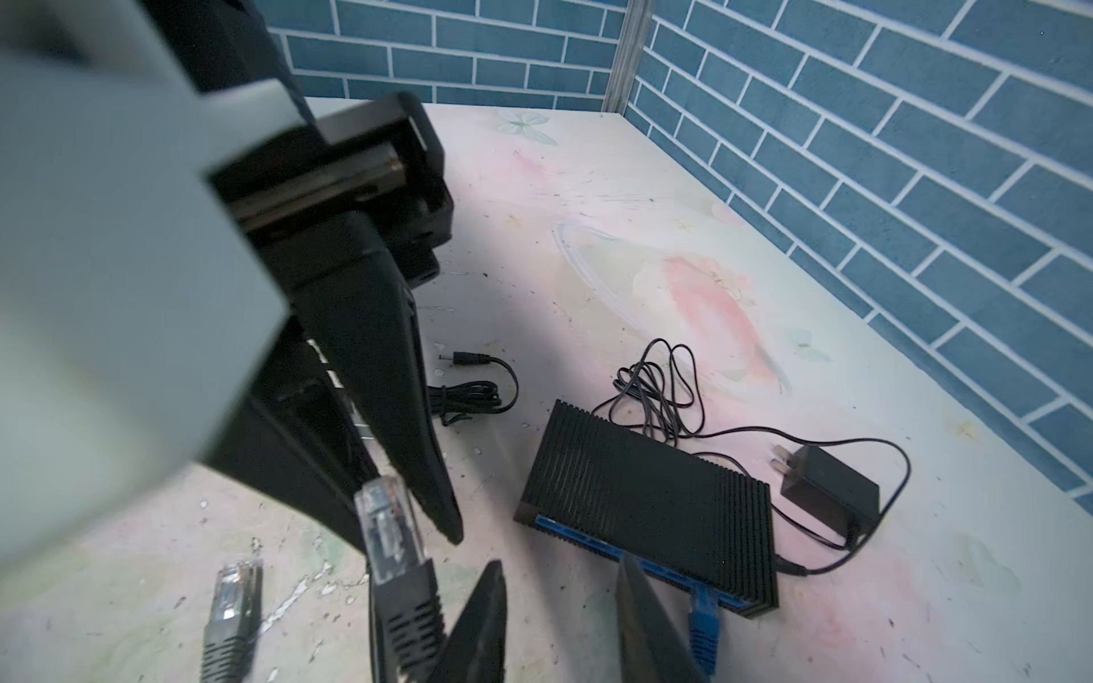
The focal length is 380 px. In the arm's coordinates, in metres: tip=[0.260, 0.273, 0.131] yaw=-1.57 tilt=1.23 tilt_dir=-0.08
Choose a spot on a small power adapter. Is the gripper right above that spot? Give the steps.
Small power adapter: at (825, 487)
Where the gripper would land: (496, 656)
Offset right in the picture ≈ 0.202 m
Offset up in the picture ≈ 0.085 m
Picture right, in the arm's axes = (cos(yaw), sin(yaw)) = (cos(-1.57), sin(-1.57)) = (0.001, -1.000)
Picture up, in the arm's axes = (-sin(yaw), cos(yaw)) = (1.000, 0.001)
Move = offset right × picture right + offset up × picture up = 0.202 × (0.001, -1.000) + 0.085 × (1.000, 0.001) = (0.085, -0.202) m
Goal = tip + move = (0.260, 0.273) + (0.085, -0.202) = (0.345, 0.071) m
Length of the move = √(0.085² + (-0.202)²) = 0.219 m
Lined up (within 0.02 m)? 0.219 ≥ 0.02, so no
